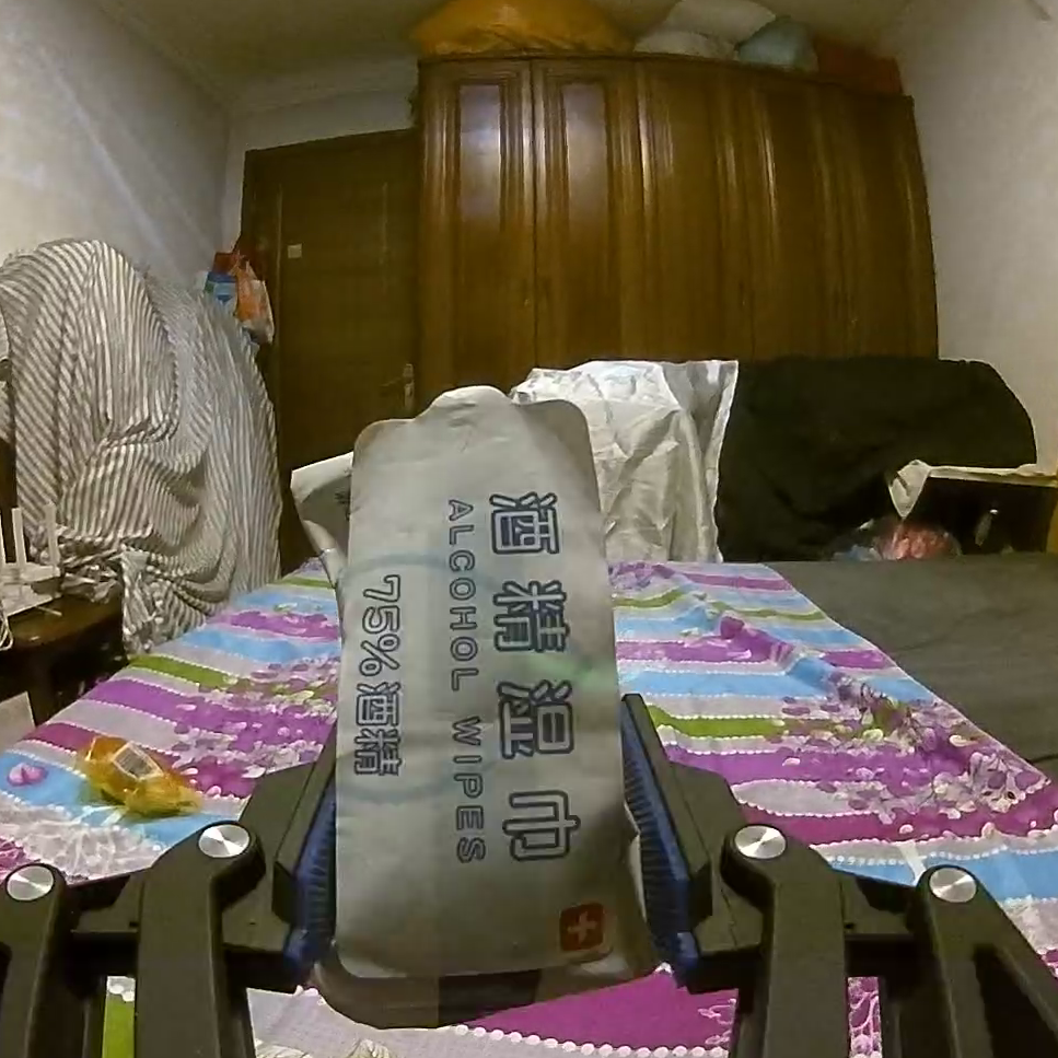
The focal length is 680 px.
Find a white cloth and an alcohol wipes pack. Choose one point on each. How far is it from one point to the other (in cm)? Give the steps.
White cloth: pixel (654, 420), depth ≈ 163.9 cm
Alcohol wipes pack: pixel (484, 829), depth ≈ 8.7 cm
Difference in the image plane ≈ 54.6 cm
Depth difference = 163.9 − 8.7 = 155.2 cm
Distance = √(difference in the image plane² + depth difference²) = √(54.6² + 155.2²) = 164.5 cm
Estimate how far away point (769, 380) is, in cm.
184.1
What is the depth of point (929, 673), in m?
0.682
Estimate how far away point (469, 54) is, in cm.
189.8
